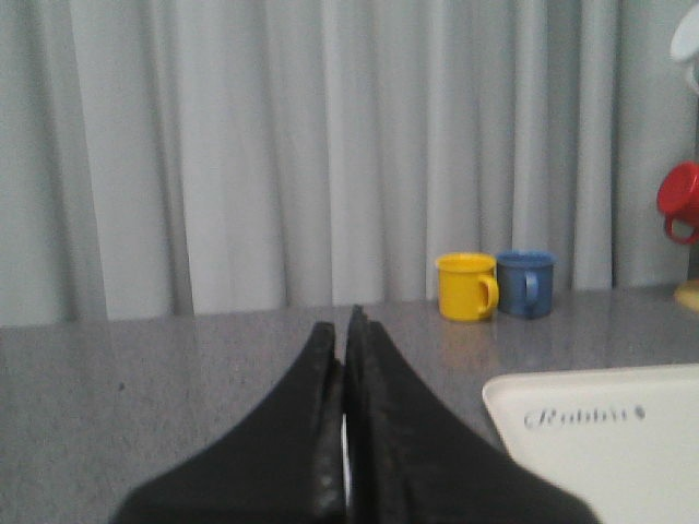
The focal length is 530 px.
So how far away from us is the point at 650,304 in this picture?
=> About 688 mm
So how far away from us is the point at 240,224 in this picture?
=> About 735 mm
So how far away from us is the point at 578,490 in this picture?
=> About 347 mm
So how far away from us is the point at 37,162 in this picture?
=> About 707 mm
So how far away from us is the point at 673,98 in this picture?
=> About 721 mm
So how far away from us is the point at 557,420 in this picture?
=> About 429 mm
